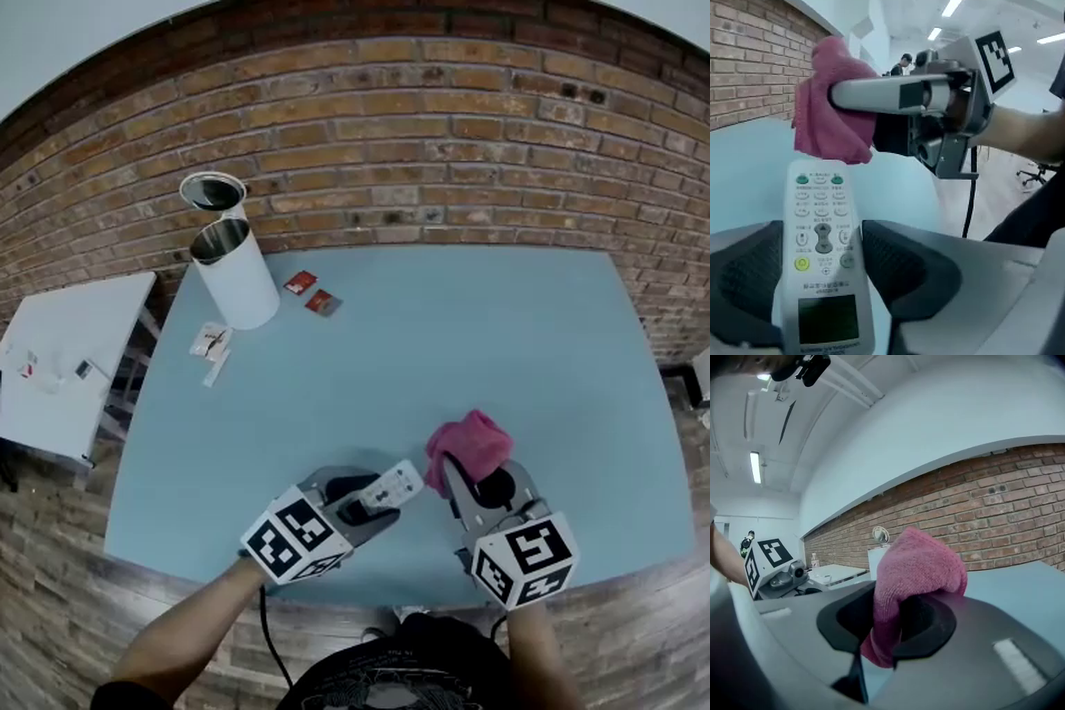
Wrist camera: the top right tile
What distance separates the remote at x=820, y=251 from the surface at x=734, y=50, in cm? 82.8
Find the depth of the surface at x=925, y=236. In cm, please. 8.2
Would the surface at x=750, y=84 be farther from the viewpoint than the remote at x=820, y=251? Yes.
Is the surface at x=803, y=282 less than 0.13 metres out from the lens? Yes.
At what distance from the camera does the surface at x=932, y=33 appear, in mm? 3641
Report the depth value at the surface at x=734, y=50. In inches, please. 14.2
